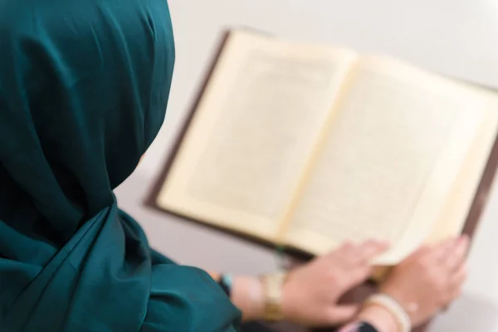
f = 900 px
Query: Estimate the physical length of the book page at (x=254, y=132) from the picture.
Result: In real life, the book page at (x=254, y=132) is about 23.2 centimetres long.
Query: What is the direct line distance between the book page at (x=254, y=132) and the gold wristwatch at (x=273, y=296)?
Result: As the crow flies, the book page at (x=254, y=132) to the gold wristwatch at (x=273, y=296) is 19.6 centimetres.
